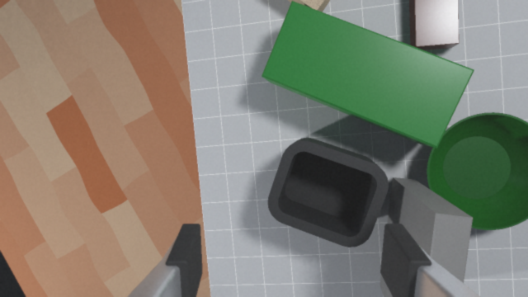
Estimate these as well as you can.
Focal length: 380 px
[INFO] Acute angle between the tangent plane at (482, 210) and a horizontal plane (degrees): 50
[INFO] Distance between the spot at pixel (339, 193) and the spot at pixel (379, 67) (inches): 4.3
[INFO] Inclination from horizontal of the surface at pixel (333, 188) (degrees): 0
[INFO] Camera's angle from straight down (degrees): 10
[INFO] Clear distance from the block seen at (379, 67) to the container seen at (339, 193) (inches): 1.0
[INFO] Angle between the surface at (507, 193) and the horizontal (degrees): 46
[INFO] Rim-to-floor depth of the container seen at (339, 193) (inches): 1.9
